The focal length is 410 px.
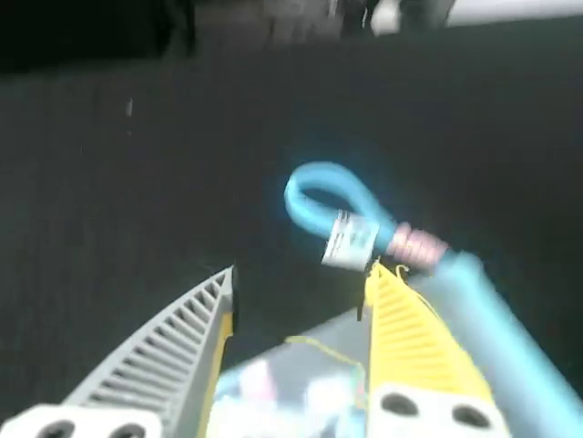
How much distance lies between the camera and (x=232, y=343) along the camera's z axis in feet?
0.85

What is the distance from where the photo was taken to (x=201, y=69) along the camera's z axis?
0.38 metres

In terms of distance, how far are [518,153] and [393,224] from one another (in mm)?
126

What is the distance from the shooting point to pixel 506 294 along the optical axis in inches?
10.91

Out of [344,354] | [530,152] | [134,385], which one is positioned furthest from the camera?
[530,152]

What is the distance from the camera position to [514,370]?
9.72 inches

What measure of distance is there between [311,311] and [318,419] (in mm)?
63

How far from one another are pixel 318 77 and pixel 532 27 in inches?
8.83

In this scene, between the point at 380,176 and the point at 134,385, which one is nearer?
the point at 134,385

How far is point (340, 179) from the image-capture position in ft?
1.06

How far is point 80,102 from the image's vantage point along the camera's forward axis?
0.36 meters

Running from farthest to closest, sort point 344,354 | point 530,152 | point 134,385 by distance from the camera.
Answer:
point 530,152
point 344,354
point 134,385

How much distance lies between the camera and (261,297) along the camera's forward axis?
10.84 inches

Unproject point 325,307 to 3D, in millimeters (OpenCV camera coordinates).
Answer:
(29, 61, 272)

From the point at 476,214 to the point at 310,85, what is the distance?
7.01 inches

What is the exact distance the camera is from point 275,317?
0.882ft

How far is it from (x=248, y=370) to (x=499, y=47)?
0.37 meters

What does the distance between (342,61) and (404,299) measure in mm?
324

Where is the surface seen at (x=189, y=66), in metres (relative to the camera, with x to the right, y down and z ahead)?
(-0.084, -0.137, 0.385)

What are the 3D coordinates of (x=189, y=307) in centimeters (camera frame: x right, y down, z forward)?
(-2.4, 2.4, 10.8)

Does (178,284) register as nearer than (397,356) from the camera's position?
No

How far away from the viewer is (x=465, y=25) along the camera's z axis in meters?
0.41

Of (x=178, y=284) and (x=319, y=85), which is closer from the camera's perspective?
(x=178, y=284)
